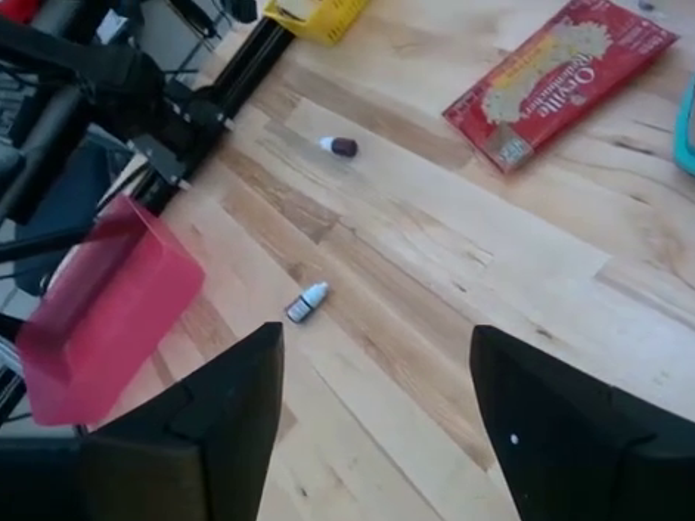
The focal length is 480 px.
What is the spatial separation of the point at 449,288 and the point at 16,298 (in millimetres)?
1844

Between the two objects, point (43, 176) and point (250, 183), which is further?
point (43, 176)

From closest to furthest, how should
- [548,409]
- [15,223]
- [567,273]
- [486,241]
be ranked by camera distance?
1. [548,409]
2. [567,273]
3. [486,241]
4. [15,223]

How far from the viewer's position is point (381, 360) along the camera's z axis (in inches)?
16.15

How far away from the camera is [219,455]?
0.06m

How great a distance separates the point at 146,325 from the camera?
0.55 meters

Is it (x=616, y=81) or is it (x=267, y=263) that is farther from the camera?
(x=267, y=263)

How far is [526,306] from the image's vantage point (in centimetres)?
36.4

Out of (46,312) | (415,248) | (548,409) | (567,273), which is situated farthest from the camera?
(46,312)

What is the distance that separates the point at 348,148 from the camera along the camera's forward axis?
51.7 centimetres

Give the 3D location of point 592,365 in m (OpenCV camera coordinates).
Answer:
(0.164, 0.070, 0.325)

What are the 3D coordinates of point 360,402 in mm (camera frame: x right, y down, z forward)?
(11, 119, 405)

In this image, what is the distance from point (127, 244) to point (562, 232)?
1.834 feet

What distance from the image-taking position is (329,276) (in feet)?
1.56

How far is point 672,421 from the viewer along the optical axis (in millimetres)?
66

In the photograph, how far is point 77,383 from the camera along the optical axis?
53.2 centimetres

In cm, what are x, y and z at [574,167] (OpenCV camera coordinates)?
(18.1, -7.4, 38.6)

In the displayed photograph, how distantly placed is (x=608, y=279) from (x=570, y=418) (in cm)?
31.0

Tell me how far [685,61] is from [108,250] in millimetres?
673

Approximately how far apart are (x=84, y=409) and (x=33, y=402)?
0.06 m

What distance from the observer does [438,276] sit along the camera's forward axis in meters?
0.41

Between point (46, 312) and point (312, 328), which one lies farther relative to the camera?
point (46, 312)

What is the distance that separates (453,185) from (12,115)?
975mm
